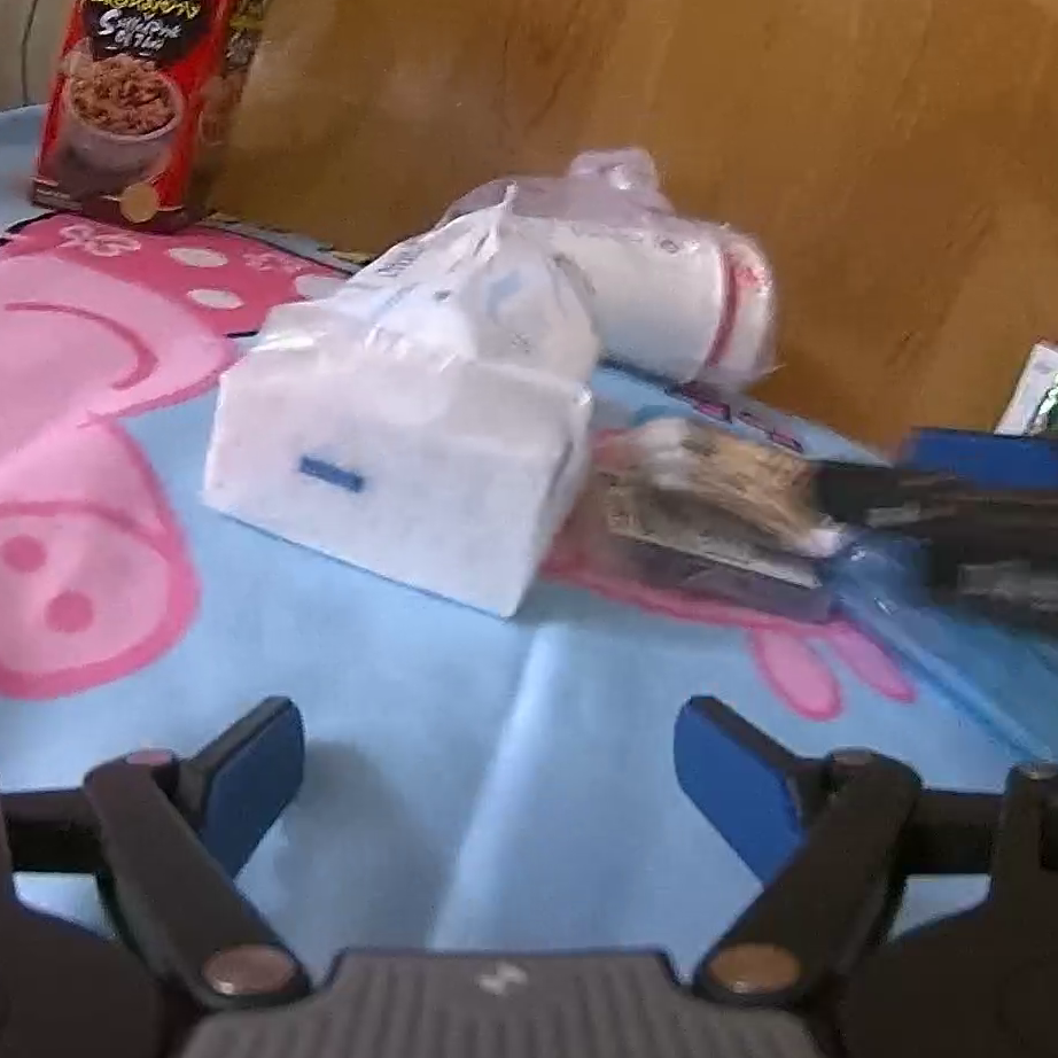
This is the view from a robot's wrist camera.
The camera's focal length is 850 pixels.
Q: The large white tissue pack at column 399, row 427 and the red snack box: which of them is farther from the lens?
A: red snack box
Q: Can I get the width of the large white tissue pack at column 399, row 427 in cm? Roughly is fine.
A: 8
